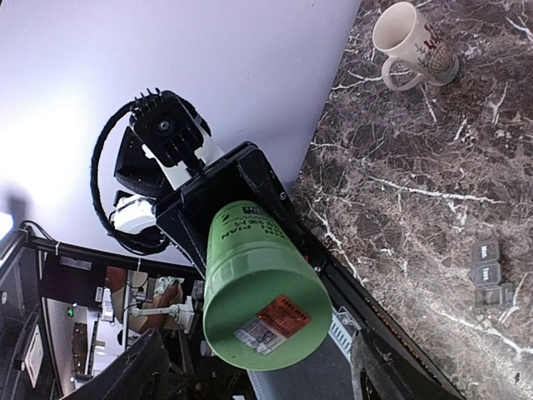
- Moving sideways, through which edge could the cream mug at (412, 43) leave the frame after the shorter trip: right or left?
(a) right
(b) left
- a
- Would the centre of the photo get closer to the cream mug at (412, 43) if the cream mug at (412, 43) were nudged slightly rightward?
(a) no
(b) yes
- a
- Looking at this photo directly, which side of the picture is the containers at (490, 273) on, left or right?
(a) right
(b) left
- a
